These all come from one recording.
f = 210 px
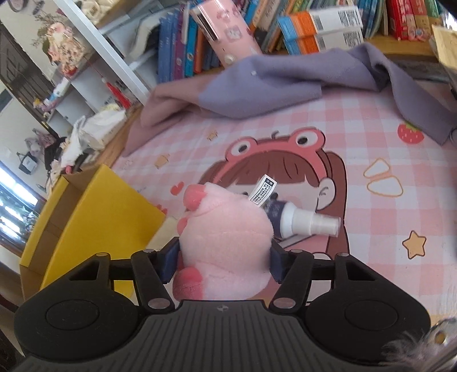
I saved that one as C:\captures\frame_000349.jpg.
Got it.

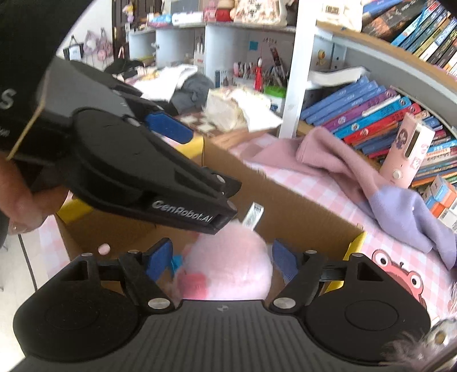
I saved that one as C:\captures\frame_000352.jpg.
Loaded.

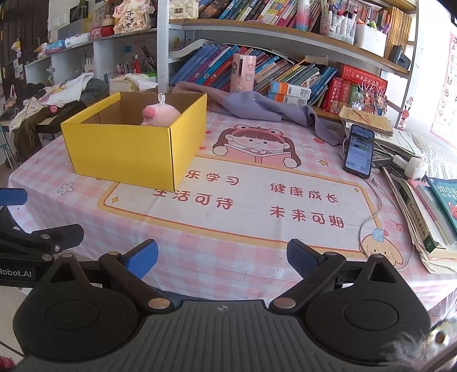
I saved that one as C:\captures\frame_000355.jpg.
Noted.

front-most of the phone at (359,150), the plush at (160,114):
The plush
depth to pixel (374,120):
51.1 cm
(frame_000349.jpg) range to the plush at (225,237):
11.3 cm
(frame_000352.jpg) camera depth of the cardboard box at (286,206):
22.8 cm
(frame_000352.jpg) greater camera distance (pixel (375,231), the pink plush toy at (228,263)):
Pixel (375,231)
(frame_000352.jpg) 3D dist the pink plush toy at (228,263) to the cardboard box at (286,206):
13.9 cm
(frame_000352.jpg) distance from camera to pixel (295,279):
6.9 cm
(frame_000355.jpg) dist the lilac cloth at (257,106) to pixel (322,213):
42.1 cm
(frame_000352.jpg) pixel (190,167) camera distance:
9.9 cm
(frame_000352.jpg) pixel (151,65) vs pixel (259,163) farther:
Pixel (151,65)
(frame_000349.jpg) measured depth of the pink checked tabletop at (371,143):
19.4 cm
